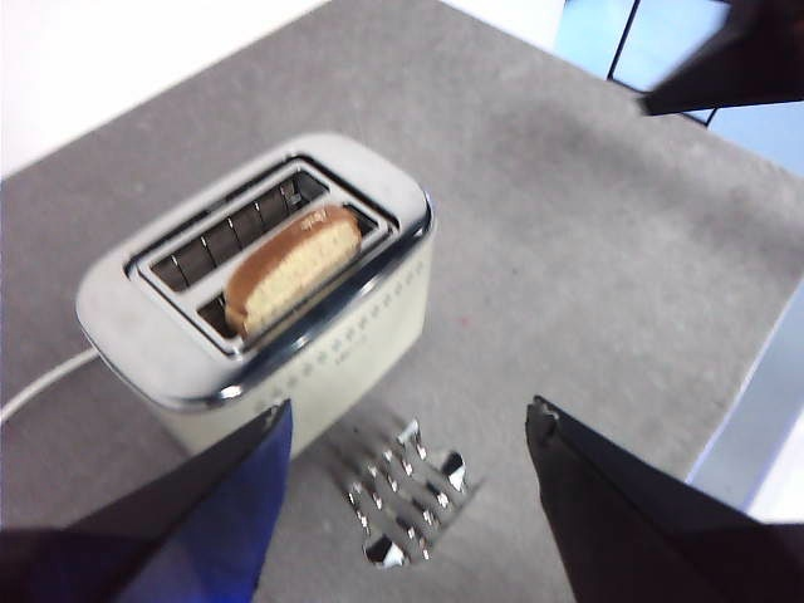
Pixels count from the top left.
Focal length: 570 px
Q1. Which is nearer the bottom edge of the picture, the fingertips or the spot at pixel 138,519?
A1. the spot at pixel 138,519

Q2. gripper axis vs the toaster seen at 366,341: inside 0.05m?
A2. no

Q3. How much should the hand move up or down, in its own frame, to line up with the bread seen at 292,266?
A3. down: 3.3cm

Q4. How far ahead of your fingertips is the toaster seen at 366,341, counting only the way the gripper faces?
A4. approximately 29.2cm

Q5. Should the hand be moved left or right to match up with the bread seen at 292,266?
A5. left

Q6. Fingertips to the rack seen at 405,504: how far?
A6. approximately 38.8cm

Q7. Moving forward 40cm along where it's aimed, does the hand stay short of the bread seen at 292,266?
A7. no

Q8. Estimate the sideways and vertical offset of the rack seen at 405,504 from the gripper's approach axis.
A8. left: 0.5cm, down: 26.4cm

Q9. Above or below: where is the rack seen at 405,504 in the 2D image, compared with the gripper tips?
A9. below

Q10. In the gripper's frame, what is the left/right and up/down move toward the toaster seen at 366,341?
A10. left: 3.5cm, down: 11.3cm

